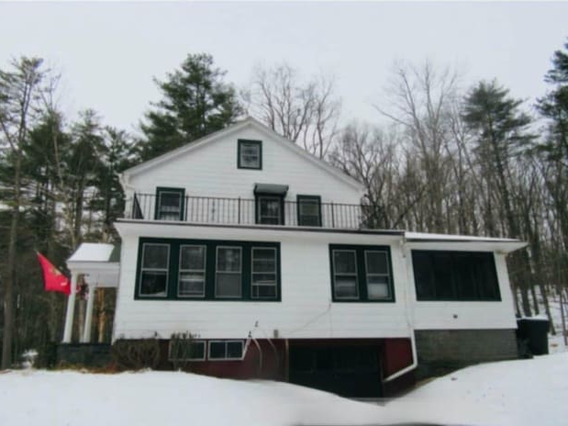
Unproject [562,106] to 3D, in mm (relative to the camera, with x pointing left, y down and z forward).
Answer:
(-13379, -5148, 18613)

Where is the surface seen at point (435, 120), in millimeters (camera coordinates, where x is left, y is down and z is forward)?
(-8992, -5482, 22930)

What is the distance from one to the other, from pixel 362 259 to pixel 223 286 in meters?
4.17

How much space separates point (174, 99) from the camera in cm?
2433

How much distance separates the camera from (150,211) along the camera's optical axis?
39.6ft

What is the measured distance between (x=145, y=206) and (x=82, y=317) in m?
10.0

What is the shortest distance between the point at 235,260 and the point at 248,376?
305 centimetres

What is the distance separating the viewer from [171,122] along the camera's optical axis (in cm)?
2341

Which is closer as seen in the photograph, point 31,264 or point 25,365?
point 25,365

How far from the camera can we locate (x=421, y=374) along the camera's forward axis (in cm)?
1053

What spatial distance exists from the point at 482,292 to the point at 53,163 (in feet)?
69.3

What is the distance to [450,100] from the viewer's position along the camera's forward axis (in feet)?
77.3

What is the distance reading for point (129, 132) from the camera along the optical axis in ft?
80.6

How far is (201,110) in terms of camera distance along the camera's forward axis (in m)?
24.0

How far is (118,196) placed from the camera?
22862 mm

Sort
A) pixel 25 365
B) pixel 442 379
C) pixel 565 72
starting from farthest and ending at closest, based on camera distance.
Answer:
pixel 565 72 > pixel 25 365 > pixel 442 379

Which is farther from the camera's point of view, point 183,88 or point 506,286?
point 183,88

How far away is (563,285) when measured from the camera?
57.4ft

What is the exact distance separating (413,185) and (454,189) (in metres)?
2.33

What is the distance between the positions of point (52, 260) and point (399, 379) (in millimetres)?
18823

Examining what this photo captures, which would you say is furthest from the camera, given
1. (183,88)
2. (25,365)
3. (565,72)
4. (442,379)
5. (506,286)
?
(183,88)

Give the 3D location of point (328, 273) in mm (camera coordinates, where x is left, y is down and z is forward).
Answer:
(-1287, 1721, 11040)

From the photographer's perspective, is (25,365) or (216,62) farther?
(216,62)
